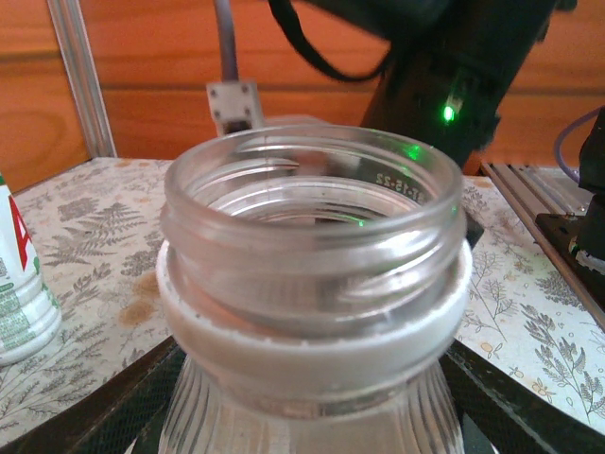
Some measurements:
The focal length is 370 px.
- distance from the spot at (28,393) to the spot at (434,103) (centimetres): 30.4
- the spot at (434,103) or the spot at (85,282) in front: spot at (434,103)
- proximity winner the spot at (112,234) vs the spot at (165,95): spot at (112,234)
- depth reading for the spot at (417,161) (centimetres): 16.1
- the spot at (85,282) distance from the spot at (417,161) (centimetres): 33.4
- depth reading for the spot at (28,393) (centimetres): 24.4
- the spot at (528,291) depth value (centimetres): 33.6
